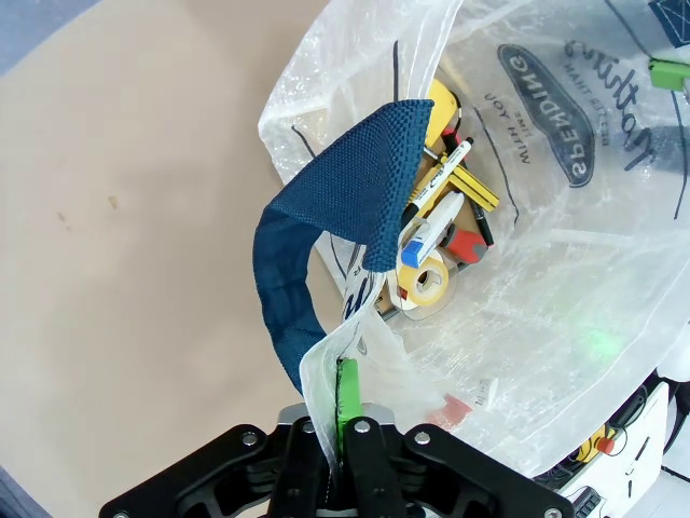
How far apart are the white marker near (433,226) and the spot at (152,48) in real space, point to point? Reply in plain English. Looks like 310 mm.
How far apart are the spot at (234,169) and the spot at (252,134) in real space, point to point? Reply in plain English. Looks like 37 mm.
How far apart are the spot at (245,228) and the spot at (202,60) in real space, point to point? Reply in plain English. Looks like 165 mm.
How far apart are the spot at (471,215) and the spot at (201,389) in real space, point to point? Reply in plain English. Looks like 327 mm.
Estimate depth: the white marker near (433,226). Reply in plain English. Around 336 mm.
Where along the depth axis is the spot at (234,169), counting from the camera? Reply in plain English. The depth is 340 mm.
Which of the spot at (202,60) or the spot at (471,215) is the shorter distance from the camera? Reply in plain English. The spot at (202,60) is nearer the lens.
Is the spot at (152,48) or the spot at (201,389) the nearer one? Reply in plain English. Pretty sure it's the spot at (152,48).
